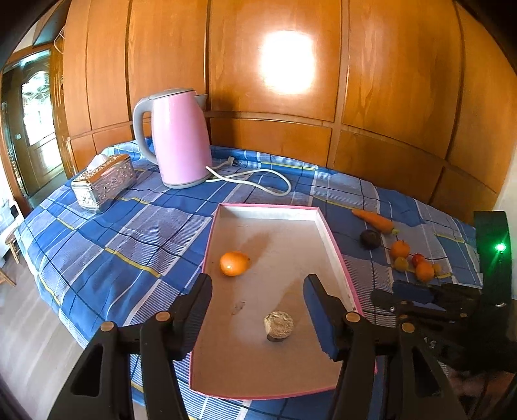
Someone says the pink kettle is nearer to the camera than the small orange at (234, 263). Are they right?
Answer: no
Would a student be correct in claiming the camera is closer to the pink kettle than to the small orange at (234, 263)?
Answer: no
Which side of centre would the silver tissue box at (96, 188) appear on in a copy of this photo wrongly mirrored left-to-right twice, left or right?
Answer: left
